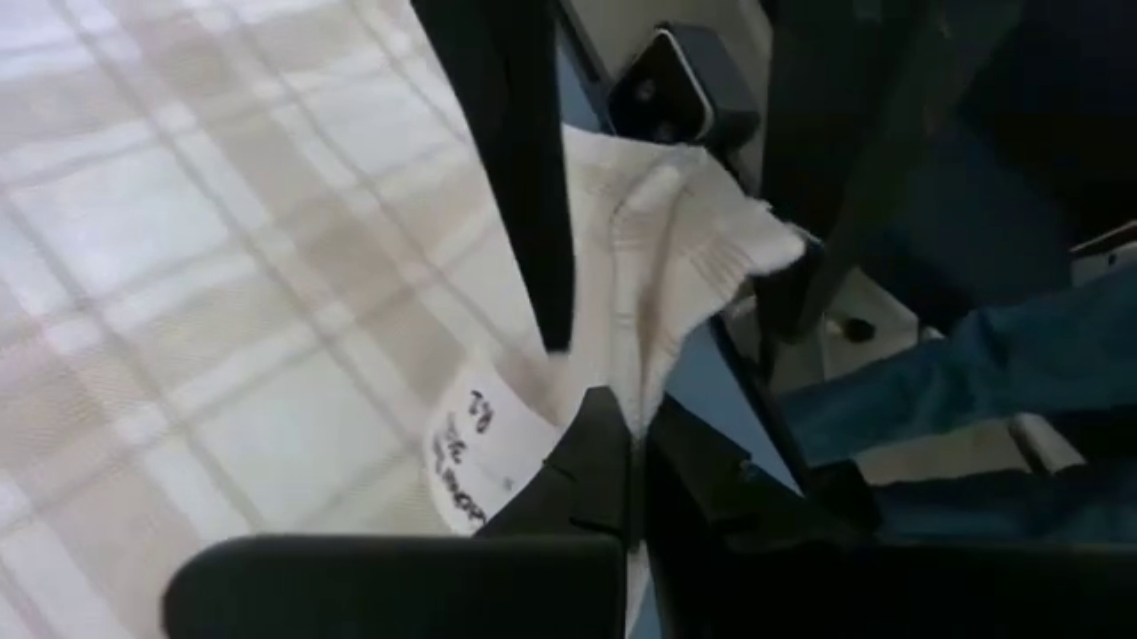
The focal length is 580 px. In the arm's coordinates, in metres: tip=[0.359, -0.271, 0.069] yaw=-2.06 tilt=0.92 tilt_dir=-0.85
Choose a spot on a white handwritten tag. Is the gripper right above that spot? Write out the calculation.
White handwritten tag: at (491, 441)
Spot straight below the gripper: (507, 495)
Offset right in the picture ≈ -0.013 m
Offset up in the picture ≈ 0.009 m
Picture right, in the arm's axes = (cos(yaw), sin(yaw)) = (cos(-2.06), sin(-2.06)) = (-0.470, -0.883)
Picture up, in the arm's axes = (-sin(yaw), cos(yaw)) = (0.883, -0.470)
Move = offset right × picture right + offset up × picture up = -0.013 × (-0.470, -0.883) + 0.009 × (0.883, -0.470) = (0.014, 0.007) m
Target = tip + move = (0.359, -0.271) + (0.014, 0.007) = (0.373, -0.264) m
Length of the move = √(0.014² + 0.007²) = 0.016 m
Lined up (within 0.02 m)? 0.016 < 0.02, so yes
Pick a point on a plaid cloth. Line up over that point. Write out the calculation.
Plaid cloth: at (262, 281)
Spot straight below the gripper: (507, 495)
Offset right in the picture ≈ -0.077 m
Offset up in the picture ≈ 0.053 m
Picture right, in the arm's axes = (cos(yaw), sin(yaw)) = (cos(-2.06), sin(-2.06)) = (-0.470, -0.883)
Picture up, in the arm's axes = (-sin(yaw), cos(yaw)) = (0.883, -0.470)
Move = offset right × picture right + offset up × picture up = -0.077 × (-0.470, -0.883) + 0.053 × (0.883, -0.470) = (0.083, 0.043) m
Target = tip + move = (0.359, -0.271) + (0.083, 0.043) = (0.442, -0.228) m
Length of the move = √(0.083² + 0.043²) = 0.093 m
Lined up before moving (within 0.02 m)? 0.093 ≥ 0.02, so no
